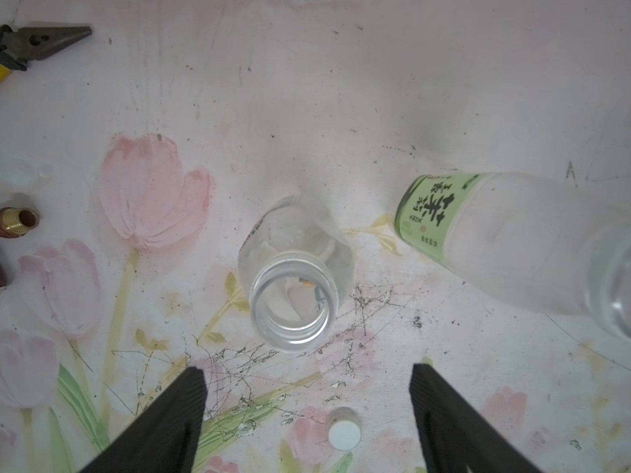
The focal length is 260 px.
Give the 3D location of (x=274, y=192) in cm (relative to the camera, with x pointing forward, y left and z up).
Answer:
(26.3, 4.2, 4.1)

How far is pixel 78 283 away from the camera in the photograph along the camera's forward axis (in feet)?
0.890

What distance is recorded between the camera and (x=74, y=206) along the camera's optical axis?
0.842 ft

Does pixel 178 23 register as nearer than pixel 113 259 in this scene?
Yes

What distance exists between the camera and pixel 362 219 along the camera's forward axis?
0.893ft

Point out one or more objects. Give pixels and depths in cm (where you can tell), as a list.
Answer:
- mat (302,103): 24.9 cm
- pliers (3,44): 21.7 cm
- shorter bottle (295,245)
- taller bottle (508,245): 12.0 cm

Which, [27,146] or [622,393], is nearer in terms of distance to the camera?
[27,146]

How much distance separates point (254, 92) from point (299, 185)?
9.1cm

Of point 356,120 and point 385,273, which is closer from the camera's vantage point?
point 356,120

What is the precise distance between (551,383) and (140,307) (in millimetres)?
468

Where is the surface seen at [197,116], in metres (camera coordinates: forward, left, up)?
(0.246, 0.113, 0.107)

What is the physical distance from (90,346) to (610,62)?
588mm

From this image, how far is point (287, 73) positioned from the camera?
0.798ft

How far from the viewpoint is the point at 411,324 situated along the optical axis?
296 millimetres

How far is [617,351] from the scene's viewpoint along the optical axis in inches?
12.31

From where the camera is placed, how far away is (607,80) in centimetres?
25.7

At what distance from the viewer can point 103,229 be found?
262mm

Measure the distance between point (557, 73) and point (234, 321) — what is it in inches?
15.45
